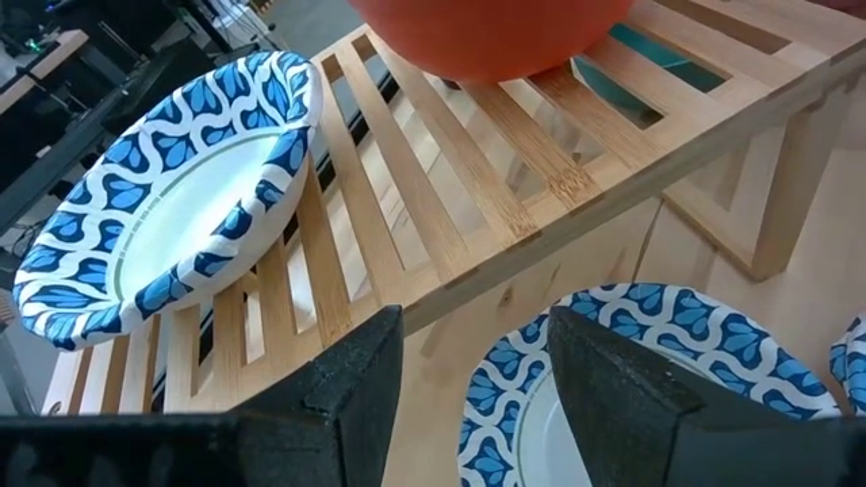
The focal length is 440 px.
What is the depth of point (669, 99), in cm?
17.4
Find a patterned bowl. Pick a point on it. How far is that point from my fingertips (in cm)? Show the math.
Where the fingertips would meet: pixel (477, 324), depth ≈ 11.0 cm
Patterned bowl: pixel (172, 215), depth ≈ 27.2 cm
Forward = object depth - fingertip depth = 27.2 - 11.0 = 16.2 cm
Right of the fingertips ≈ -17.5 cm
Down from the fingertips ≈ -3.9 cm
Straight-line distance = sqrt(forward^2 + right^2 + down^2) = sqrt(16.2^2 + (-17.5)^2 + (-3.9)^2) = 24.2 cm
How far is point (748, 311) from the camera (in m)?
0.28
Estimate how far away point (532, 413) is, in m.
0.29
